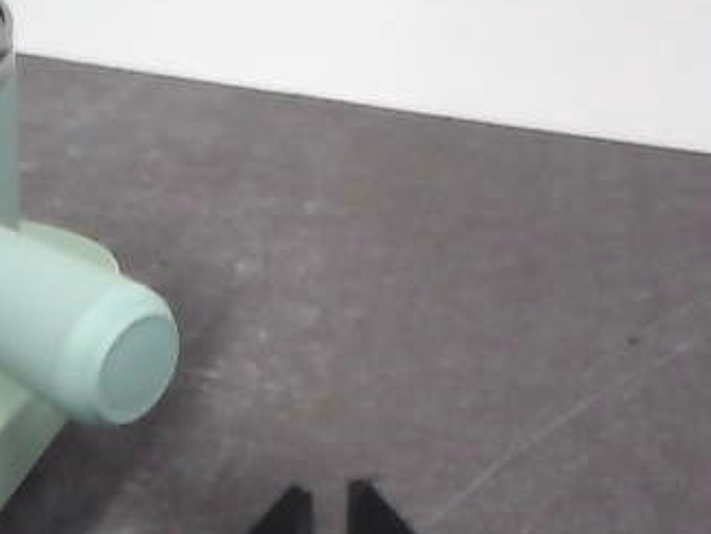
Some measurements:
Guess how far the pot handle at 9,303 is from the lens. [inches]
Relative to the camera, the pot handle at 9,303 sits at a depth of 8.1 inches.
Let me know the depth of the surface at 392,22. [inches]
Measured from the camera, the surface at 392,22 is 28.2 inches away.
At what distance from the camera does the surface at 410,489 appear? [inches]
The range from the camera to the surface at 410,489 is 13.8 inches.
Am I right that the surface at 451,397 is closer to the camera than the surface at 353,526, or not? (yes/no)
no
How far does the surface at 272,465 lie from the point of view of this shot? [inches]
The surface at 272,465 has a depth from the camera of 13.9 inches.
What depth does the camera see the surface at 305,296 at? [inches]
The estimated depth of the surface at 305,296 from the camera is 18.4 inches.
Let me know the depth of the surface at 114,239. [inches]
In this image, the depth of the surface at 114,239 is roughly 19.7 inches.
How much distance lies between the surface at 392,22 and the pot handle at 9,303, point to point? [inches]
The distance separating the surface at 392,22 and the pot handle at 9,303 is roughly 21.7 inches.
